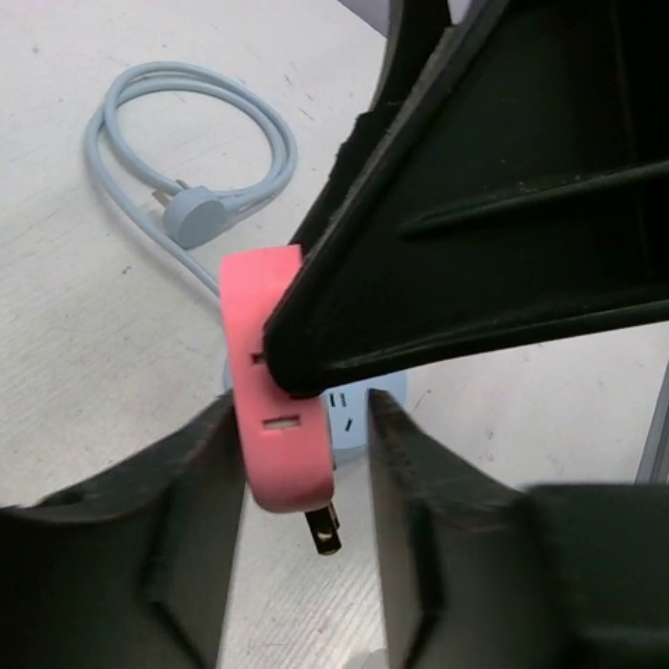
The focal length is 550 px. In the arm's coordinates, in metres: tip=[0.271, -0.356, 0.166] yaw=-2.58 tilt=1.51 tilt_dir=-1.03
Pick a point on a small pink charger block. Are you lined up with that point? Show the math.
Small pink charger block: at (285, 431)
Going straight down, the gripper lands at: (308, 401)
Offset right in the picture ≈ -0.015 m
Offset up in the picture ≈ -0.026 m
Picture right, in the arm's axes = (cos(yaw), sin(yaw)) = (cos(-2.58), sin(-2.58)) = (-0.846, -0.533)
Picture up, in the arm's axes = (-sin(yaw), cos(yaw)) = (0.533, -0.846)
Move = offset right × picture right + offset up × picture up = -0.015 × (-0.846, -0.533) + (-0.026) × (0.533, -0.846) = (-0.001, 0.030) m
Target = tip + move = (0.271, -0.356) + (-0.001, 0.030) = (0.270, -0.326) m
Distance to move = √((-0.001)² + 0.030²) = 0.030 m
Lined up (within 0.02 m)? 0.030 ≥ 0.02, so no
